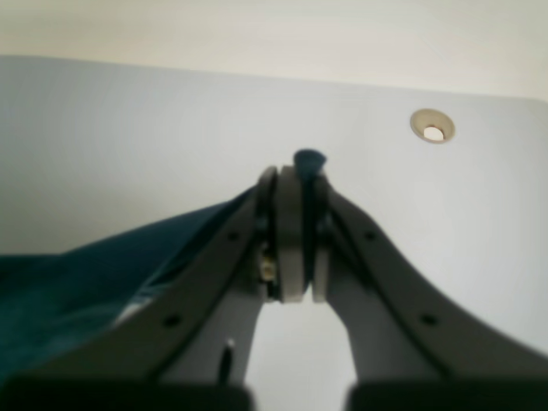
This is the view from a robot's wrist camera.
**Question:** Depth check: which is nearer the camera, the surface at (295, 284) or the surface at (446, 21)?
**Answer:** The surface at (295, 284)

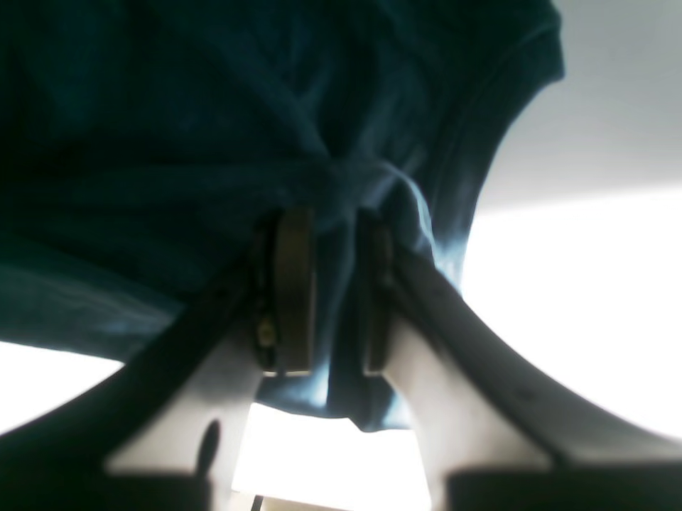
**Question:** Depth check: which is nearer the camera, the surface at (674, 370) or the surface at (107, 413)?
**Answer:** The surface at (107, 413)

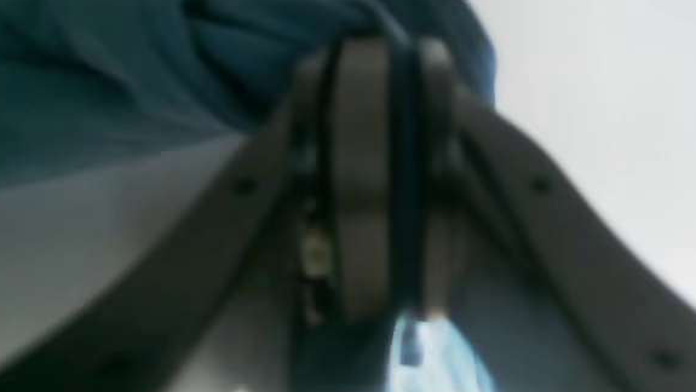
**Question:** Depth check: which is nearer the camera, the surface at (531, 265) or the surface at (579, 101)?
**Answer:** The surface at (531, 265)

